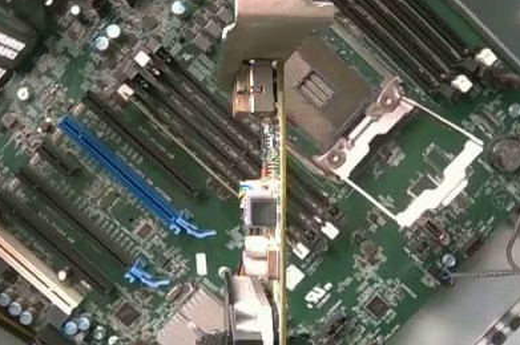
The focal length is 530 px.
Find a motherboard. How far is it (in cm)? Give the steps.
Pixel: (96, 187)
Edges: (60, 8), (416, 311)
Apparent size = √((416 − 60)² + (311 − 8)²) = 467 px
Real size ≈ 29.1 cm
Distance = focal length × real size / apparent size = 530 × 29.1 / 467 = 33.0 cm
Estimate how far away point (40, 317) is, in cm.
33.2
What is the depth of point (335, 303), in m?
0.33
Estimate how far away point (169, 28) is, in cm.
31.6
